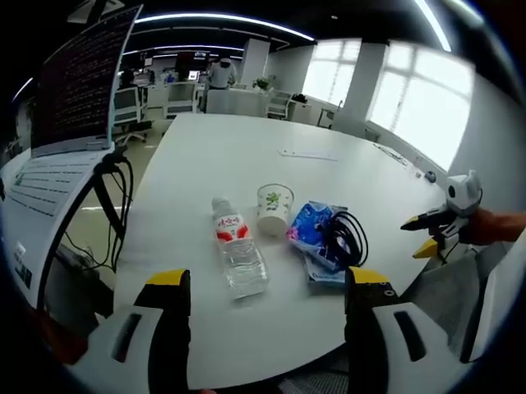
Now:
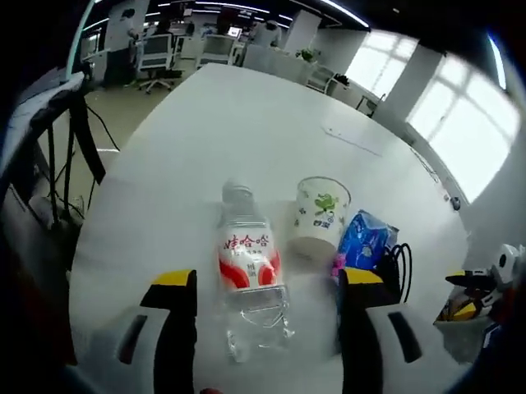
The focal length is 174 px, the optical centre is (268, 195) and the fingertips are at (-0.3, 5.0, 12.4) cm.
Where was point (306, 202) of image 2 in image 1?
[261, 200]
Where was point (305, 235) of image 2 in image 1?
[262, 217]
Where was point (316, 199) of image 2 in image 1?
[267, 196]
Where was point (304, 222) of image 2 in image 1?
[261, 211]
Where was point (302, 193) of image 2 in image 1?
[259, 196]
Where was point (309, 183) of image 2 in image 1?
[263, 189]
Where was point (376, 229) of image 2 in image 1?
[322, 210]
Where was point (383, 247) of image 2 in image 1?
[327, 220]
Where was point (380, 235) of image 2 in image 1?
[325, 213]
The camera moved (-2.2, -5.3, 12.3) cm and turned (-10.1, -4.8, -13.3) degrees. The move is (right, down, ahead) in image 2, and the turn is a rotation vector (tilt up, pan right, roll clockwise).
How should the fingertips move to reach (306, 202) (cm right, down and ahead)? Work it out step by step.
Same point in image 1: (261, 200)
Lens distortion: small
Without the rotation = (261, 200) rotated by (10.1, 4.8, 13.3) degrees = (278, 169)
Disparity in y = 169 − 202 = -33 px
Pixels from centre = 169 − 195 = -26 px
Depth = (focal length × move down − pixels from centre × move ahead) / disparity = (174 × (-5.3) − (-26) × 12.3) / (-33) = (-922.2 − (-319.8)) / (-33) = -602.4 / (-33) = 18.3 cm
Right of the camera = (x − centre x) × depth / focal length = (306 − 268) × 18.3 / 174 = 4.0 cm
Down from the camera = (y − centre y) × depth / focal length = (202 − 195) × 18.3 / 174 = 0.7 cm
From the fingertips = (right, down, depth) − fingertips = (4.0, 0.7, 18.3) − (-0.3, 5.0, 12.4) = (4.3, -4.3, 5.9) cm
Would the fingertips close on that exact spot? no
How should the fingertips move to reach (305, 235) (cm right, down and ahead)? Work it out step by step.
Same point in image 1: (262, 217)
Lens distortion: small
Without the rotation = (262, 217) rotated by (10.1, 4.8, 13.3) degrees = (275, 186)
Disparity in y = 186 − 235 = -49 px
Pixels from centre = 186 − 195 = -9 px
Depth = (focal length × move down − pixels from centre × move ahead) / disparity = (174 × (-5.3) − (-9) × 12.3) / (-49) = (-922.2 − (-110.7)) / (-49) = -811.5 / (-49) = 16.6 cm
Right of the camera ≈ 3.7 cm
Down from the camera ≈ 3.9 cm
From the fingertips = (right, down, depth) − fingertips = (3.7, 3.9, 16.6) − (-0.3, 5.0, 12.4) = (4.0, -1.1, 4.2) cm
Would the fingertips close on that exact spot? no
